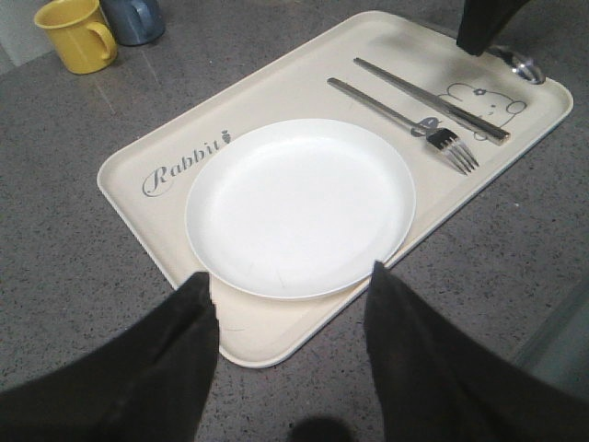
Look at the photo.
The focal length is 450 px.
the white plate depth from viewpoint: 0.37 metres
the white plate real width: 0.18 metres
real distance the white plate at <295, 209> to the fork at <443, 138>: 0.14 metres
